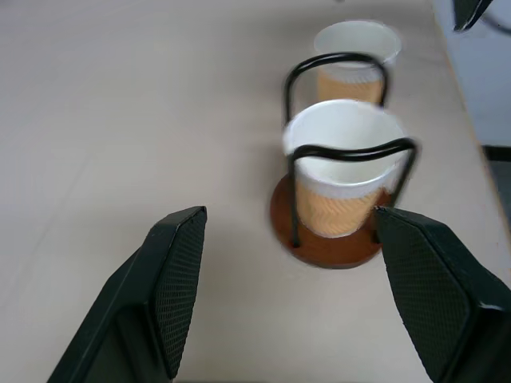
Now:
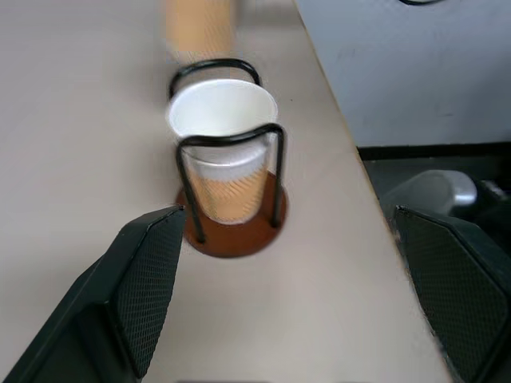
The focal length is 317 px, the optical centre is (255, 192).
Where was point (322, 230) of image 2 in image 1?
hidden
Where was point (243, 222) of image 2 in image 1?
[339, 231]
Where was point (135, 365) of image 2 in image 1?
on the gripper
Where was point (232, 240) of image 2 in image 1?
[327, 250]
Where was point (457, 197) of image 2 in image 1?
out of view
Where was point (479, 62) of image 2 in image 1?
out of view
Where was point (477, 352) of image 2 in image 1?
on the gripper
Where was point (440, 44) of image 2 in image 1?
out of view
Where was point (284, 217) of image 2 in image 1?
hidden
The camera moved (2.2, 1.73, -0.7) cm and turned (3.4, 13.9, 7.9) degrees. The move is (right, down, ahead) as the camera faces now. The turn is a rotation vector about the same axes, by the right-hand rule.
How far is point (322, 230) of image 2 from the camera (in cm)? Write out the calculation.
In image 1: hidden, so can't triangulate
Depth ≈ 28.2 cm
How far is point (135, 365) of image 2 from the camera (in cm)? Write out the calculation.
In image 1: it moves with the camera, so can't triangulate
Depth ≈ 6.7 cm
